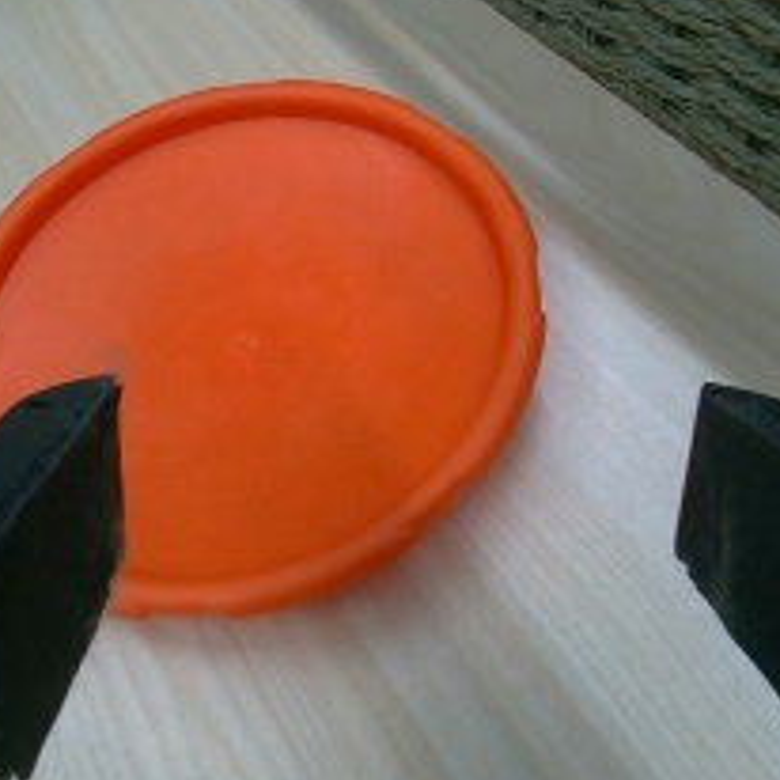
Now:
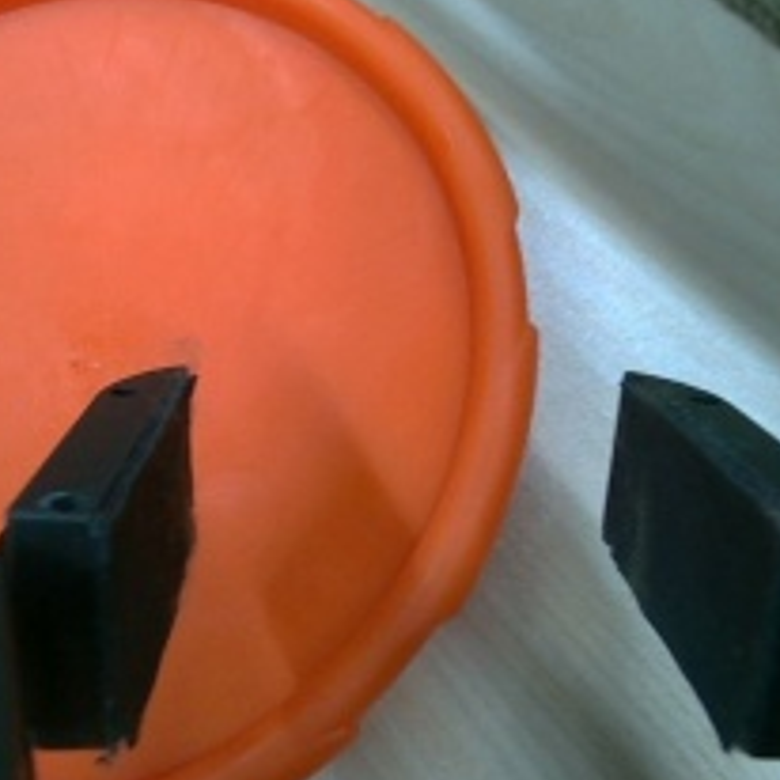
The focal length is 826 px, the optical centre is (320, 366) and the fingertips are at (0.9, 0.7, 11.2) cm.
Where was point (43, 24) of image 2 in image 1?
[233, 136]
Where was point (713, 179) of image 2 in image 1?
[670, 248]
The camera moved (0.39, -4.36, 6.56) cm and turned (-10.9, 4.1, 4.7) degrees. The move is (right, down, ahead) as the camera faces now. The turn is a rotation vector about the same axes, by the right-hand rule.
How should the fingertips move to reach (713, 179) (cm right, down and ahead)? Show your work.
In image 1: (670, 248)
Lens distortion: small
Corrected for the turn = (670, 248) rotated by (10.9, -4.1, -4.7) degrees = (600, 60)
Disparity in y = 60 - 179 = -119 px
Pixels from centre = 60 - 366 = -306 px
Depth = (focal length × move down - pixels from centre × move ahead) / disparity = (826 × (-4.36) - (-306) × 6.56) / (-119) = (-3601.36 - (-2007.36)) / (-119) = -1594 / (-119) = 13.4 cm
Right of the camera = (x - centre x) × depth / focal length = (713 - 320) × 13.4 / 826 = 6.4 cm
Down from the camera = (y - centre y) × depth / focal length = (179 - 366) × 13.4 / 826 = -3.0 cm
From the fingertips = (right, down, depth) - fingertips = (6.4, -3.0, 13.4) - (0.9, 0.7, 11.2) = (5.5, -3.7, 2.2) cm
Would closing now pinch that exact spot? no
